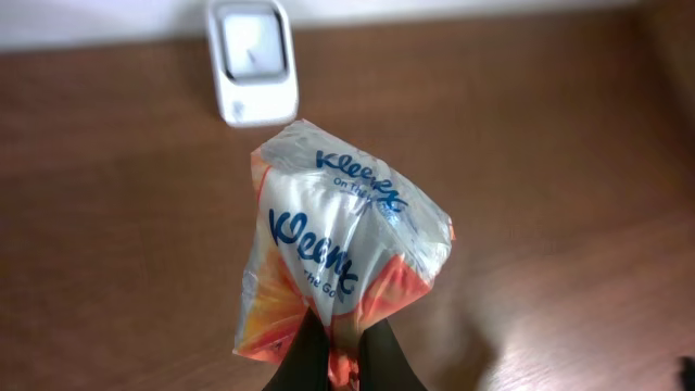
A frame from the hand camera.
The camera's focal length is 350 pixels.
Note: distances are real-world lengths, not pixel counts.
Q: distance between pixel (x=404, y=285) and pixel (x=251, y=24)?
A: Roughly 40.5 cm in a straight line.
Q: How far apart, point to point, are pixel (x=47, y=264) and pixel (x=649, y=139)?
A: That's roughly 92.9 cm.
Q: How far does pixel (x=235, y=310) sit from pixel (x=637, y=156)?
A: I'd say 71.1 cm.
